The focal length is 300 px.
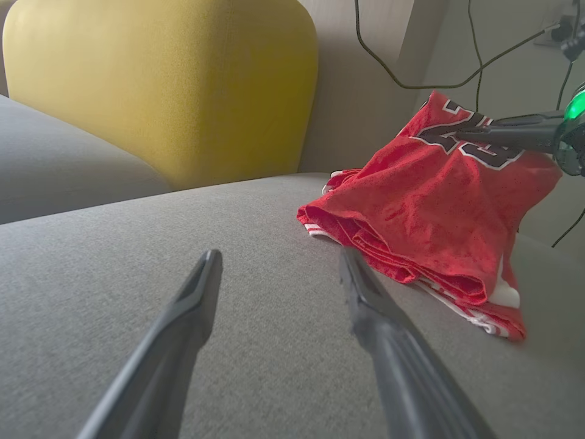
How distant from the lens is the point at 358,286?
0.088 metres

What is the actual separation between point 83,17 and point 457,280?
2.777 ft

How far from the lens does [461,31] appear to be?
63.6 cm

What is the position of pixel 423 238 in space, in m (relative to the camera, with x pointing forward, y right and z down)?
(0.258, 0.111, 0.016)

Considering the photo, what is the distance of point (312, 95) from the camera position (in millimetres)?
634

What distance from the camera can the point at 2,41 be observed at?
85.7 cm

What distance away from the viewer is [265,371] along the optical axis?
0.134 metres

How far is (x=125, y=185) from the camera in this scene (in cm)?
43.6

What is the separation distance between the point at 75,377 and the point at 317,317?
11.7 centimetres

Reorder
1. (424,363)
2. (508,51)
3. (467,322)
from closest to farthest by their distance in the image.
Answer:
(424,363), (467,322), (508,51)

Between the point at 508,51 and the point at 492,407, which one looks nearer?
the point at 492,407

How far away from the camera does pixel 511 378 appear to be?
17.0 centimetres

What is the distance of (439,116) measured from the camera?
0.302 meters

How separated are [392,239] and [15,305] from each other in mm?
254

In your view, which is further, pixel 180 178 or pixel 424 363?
pixel 180 178

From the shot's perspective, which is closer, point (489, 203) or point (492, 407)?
point (492, 407)

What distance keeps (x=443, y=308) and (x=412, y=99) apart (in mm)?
583

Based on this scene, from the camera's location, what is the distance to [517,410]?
0.150 metres

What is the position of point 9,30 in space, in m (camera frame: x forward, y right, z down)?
(0.815, -0.885, -0.590)

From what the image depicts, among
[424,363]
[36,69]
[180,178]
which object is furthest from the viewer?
[36,69]

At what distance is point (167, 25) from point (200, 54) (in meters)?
0.094

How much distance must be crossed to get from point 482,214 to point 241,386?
240mm

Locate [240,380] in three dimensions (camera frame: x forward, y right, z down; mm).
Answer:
(127, -22, 69)
